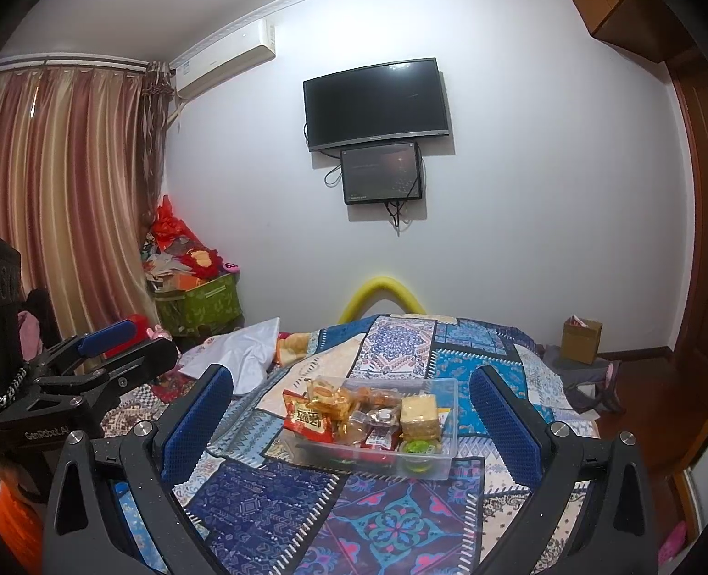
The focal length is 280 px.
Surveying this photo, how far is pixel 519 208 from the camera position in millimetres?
1208

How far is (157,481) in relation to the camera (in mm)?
45

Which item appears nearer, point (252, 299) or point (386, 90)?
point (386, 90)

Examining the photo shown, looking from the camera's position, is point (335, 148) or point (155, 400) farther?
point (335, 148)

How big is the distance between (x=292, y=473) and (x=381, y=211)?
4.249 ft

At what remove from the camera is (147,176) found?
63.00 inches

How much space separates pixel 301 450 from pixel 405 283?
121.7cm

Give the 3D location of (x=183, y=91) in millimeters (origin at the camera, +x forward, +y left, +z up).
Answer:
(1468, 1276, 1491)

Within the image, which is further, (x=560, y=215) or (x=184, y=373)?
(x=560, y=215)

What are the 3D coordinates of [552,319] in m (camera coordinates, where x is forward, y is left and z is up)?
(1.295, -1.108, -0.176)

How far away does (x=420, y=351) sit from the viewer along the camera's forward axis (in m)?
0.634

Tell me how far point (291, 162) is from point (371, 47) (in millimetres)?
842

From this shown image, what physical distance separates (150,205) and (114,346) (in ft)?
7.060

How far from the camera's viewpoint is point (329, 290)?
5.456 feet

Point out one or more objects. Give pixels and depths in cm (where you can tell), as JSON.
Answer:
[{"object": "yellow foam arch", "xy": [381, 294], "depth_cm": 155.7}, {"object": "patchwork quilt", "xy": [404, 514], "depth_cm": 27.7}, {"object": "red packet", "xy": [307, 418], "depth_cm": 38.8}, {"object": "small green cup", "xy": [415, 448]}]

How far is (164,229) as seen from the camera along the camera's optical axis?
1744 mm

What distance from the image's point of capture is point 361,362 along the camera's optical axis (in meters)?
0.642

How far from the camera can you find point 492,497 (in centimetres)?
27.1
